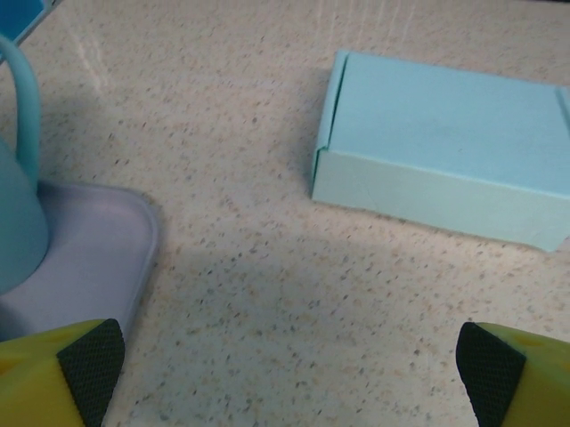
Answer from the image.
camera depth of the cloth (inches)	no cloth in view
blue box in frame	yes
